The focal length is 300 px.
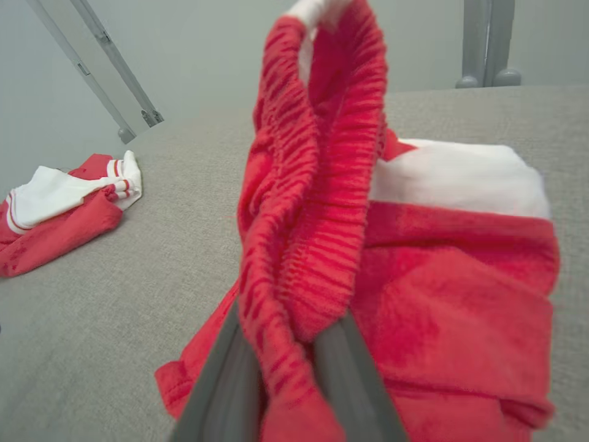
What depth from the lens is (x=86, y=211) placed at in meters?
0.302

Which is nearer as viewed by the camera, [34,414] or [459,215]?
[459,215]

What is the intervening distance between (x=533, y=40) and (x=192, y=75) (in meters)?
0.793

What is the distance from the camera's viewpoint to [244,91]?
824mm

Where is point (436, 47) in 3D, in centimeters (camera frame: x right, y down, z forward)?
(25.7, -31.4, 55.3)

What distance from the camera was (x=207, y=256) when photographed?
232 millimetres

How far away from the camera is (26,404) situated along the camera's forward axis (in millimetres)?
207

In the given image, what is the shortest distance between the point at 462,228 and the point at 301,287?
0.064 meters

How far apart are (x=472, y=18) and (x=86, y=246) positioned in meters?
0.658

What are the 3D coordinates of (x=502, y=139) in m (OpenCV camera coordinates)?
(0.152, -0.059, 0.226)

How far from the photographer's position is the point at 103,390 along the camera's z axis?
18.9 centimetres

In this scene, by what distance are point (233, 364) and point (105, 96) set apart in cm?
115.0

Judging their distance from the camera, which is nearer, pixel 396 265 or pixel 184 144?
pixel 396 265

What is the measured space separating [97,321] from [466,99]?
37.5cm

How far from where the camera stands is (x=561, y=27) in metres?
0.464

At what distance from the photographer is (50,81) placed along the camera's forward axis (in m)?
0.808

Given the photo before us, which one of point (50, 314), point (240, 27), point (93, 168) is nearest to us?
point (50, 314)

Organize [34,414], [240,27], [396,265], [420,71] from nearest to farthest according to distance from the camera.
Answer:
[396,265] → [34,414] → [420,71] → [240,27]

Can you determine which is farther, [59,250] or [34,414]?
[59,250]

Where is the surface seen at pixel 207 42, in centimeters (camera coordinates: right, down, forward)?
(-22.3, -45.7, 75.4)

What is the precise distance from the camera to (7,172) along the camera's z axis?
750 millimetres

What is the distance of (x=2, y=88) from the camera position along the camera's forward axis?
71.3cm

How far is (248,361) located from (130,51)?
111.7cm
